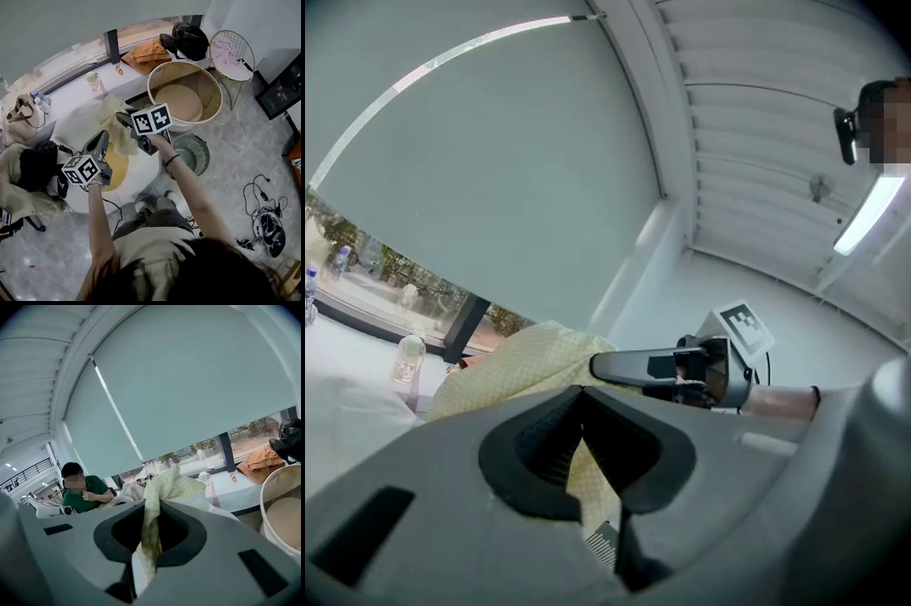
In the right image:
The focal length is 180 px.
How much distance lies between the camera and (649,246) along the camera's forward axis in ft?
5.542

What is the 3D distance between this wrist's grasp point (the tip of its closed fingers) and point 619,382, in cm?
4.9

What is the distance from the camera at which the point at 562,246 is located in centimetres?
99.2

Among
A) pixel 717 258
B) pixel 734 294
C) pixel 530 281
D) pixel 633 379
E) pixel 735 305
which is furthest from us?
pixel 717 258

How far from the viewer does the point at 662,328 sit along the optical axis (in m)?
2.390

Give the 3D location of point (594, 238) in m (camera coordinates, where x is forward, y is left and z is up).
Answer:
(1.202, 0.088, 0.452)

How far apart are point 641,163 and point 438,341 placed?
1.964m

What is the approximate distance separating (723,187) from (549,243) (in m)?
2.045

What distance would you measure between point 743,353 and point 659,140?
1.917 m

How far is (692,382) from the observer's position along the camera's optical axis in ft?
0.500

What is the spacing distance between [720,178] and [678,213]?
63.1 centimetres

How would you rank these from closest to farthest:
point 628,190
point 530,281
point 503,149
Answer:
point 503,149, point 530,281, point 628,190

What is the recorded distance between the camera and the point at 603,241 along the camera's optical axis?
1303 millimetres

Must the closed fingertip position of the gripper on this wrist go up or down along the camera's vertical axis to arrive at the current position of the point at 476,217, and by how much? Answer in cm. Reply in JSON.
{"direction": "up", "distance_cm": 39.3}

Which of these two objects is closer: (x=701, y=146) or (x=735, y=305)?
(x=735, y=305)

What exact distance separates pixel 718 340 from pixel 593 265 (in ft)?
3.955

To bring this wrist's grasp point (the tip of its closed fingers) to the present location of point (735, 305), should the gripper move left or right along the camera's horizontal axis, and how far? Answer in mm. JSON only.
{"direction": "right", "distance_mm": 156}

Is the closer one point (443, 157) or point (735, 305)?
point (735, 305)

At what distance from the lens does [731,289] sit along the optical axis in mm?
2277

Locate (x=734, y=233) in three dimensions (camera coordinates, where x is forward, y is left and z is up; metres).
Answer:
(2.138, -1.759, 0.916)

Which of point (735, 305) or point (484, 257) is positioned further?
point (484, 257)

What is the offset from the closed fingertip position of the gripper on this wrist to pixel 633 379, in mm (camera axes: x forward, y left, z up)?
(40, -32, -17)

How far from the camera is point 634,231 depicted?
1640 millimetres

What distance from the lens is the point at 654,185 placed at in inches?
65.14

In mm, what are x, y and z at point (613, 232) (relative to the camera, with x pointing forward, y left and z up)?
(1362, -51, 557)

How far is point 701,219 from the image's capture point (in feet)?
7.422

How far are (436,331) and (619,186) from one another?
1553 mm
